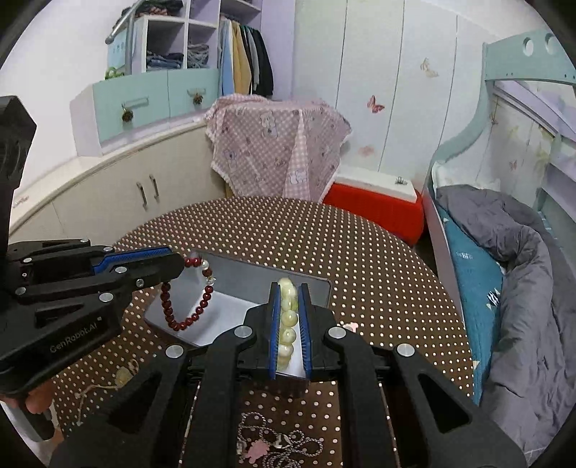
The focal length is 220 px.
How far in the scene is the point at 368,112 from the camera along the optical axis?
128.8cm

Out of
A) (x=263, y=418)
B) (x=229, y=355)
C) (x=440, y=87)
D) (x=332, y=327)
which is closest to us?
(x=229, y=355)

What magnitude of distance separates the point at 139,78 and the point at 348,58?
4.161ft

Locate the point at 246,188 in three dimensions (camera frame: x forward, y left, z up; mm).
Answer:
(1106, 206, 234)

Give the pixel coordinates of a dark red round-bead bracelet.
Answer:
[187,288]

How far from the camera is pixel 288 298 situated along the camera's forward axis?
12.9 centimetres

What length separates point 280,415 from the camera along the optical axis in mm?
145

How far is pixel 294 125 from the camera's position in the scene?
2.810ft

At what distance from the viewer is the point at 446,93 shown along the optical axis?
3.175 feet

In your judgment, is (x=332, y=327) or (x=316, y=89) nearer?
(x=332, y=327)

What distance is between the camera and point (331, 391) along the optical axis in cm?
16.5

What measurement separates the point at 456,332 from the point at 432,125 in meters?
1.500

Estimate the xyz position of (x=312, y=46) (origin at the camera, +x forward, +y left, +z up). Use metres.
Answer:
(1.126, -0.176, 1.305)

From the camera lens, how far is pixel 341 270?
28.9 centimetres

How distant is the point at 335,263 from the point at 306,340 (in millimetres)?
229

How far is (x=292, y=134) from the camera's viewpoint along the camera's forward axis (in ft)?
2.874

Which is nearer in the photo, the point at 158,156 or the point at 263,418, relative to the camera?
the point at 263,418

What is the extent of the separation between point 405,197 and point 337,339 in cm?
138.2
